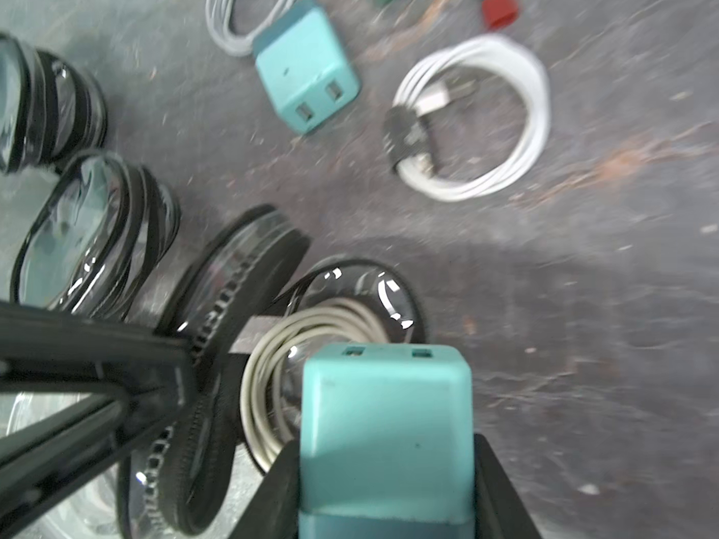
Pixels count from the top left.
Q: Report the depth value at the held adapter seen at 384,401. Answer in a sentence.
A: The depth is 7.9 centimetres.
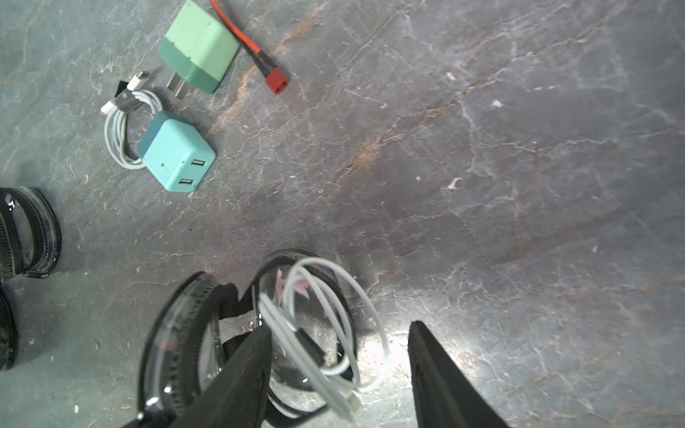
Q: Report the depth value at the point at 532,233. Answer in a sentence.
A: The depth is 13.0 centimetres.
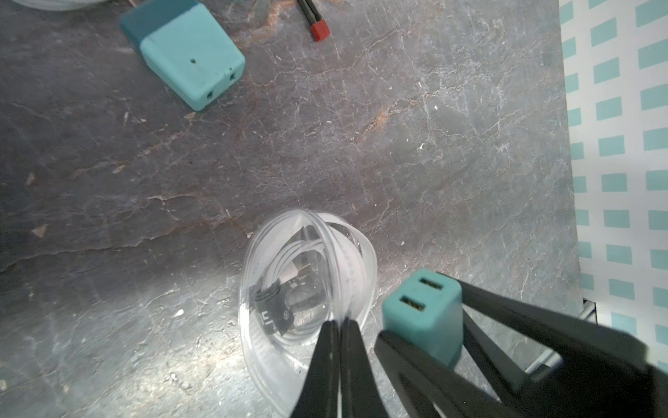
Q: Report the depth value at the point at 513,268. Answer in a sentence.
A: The depth is 32.1 centimetres.
